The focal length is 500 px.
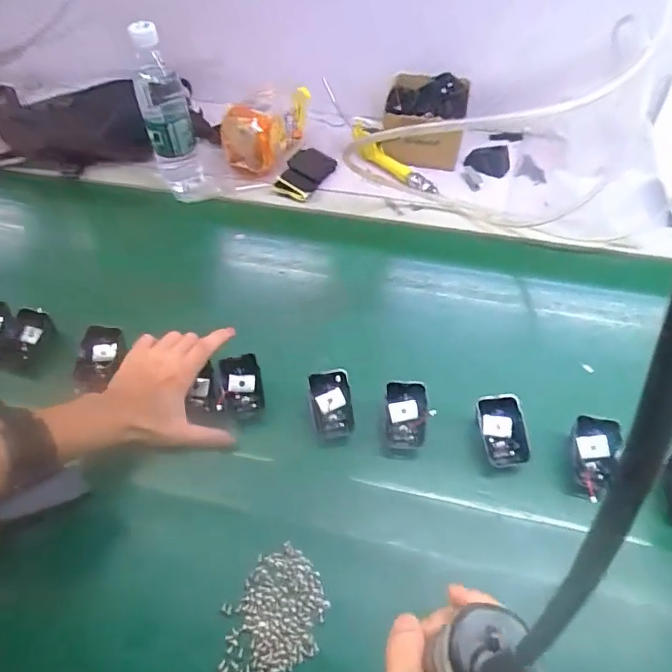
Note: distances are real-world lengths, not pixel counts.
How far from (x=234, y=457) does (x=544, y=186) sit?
2.001ft

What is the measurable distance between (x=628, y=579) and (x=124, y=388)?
510 mm

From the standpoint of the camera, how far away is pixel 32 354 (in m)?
0.591

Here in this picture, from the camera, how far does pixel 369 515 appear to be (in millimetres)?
478

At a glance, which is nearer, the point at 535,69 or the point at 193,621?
the point at 193,621

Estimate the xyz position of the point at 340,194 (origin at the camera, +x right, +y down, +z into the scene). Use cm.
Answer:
(0.7, -21.7, 76.7)

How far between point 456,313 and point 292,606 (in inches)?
19.09

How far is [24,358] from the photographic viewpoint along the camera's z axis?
588mm

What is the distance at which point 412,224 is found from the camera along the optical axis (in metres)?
0.735

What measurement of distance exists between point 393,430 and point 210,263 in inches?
18.12

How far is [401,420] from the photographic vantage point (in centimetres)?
52.2

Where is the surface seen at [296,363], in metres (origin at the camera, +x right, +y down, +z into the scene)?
(-0.069, 0.048, 0.870)

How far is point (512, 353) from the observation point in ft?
2.486

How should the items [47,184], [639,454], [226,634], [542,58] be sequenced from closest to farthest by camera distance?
[639,454] → [226,634] → [47,184] → [542,58]

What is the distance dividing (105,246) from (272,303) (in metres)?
0.296

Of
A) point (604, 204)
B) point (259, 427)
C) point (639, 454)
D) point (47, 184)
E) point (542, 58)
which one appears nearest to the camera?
point (639, 454)

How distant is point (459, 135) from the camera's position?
31.55 inches

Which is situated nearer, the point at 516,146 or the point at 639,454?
the point at 639,454

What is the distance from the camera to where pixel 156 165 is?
762 millimetres

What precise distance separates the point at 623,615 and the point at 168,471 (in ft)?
1.451

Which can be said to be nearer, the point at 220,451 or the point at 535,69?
the point at 220,451

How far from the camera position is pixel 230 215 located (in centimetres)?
77.6

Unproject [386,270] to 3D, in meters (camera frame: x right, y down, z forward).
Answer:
(0.078, -0.100, 0.767)
